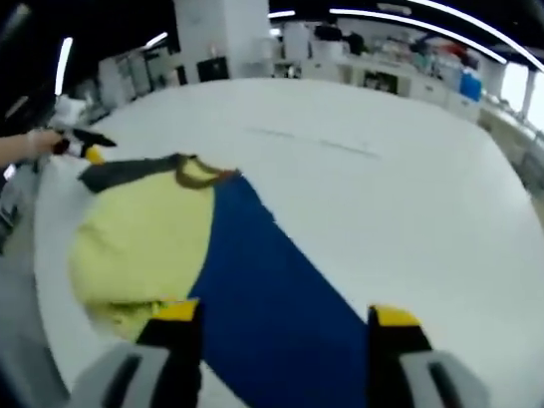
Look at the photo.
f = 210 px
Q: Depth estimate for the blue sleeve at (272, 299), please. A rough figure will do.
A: 17 centimeters.
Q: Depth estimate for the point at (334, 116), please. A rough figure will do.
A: 49 centimeters.
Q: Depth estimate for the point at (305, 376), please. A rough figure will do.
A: 12 centimeters.
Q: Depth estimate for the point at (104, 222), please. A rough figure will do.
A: 26 centimeters.
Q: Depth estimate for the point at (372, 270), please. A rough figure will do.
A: 18 centimeters.
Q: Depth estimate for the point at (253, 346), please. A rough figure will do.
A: 14 centimeters.
